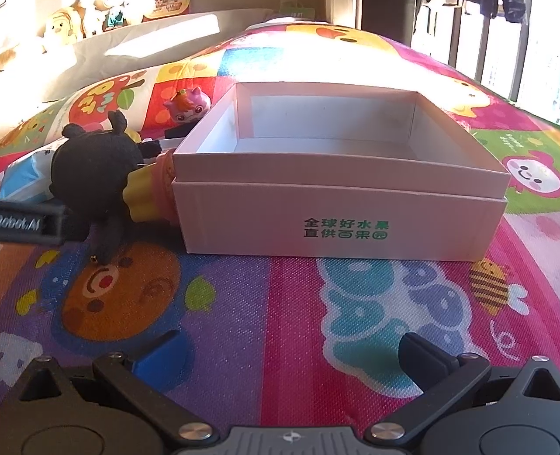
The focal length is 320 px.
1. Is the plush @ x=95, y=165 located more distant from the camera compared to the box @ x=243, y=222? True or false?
True.
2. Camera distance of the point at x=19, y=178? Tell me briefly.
Around 24.9 cm.
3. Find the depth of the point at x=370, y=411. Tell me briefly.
Its depth is about 12.0 cm.
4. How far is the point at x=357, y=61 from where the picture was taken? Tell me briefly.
I'd estimate 46.2 cm.
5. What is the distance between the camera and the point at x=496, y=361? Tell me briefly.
Roughly 13.1 cm.
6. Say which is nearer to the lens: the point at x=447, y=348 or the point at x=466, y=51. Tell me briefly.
the point at x=447, y=348
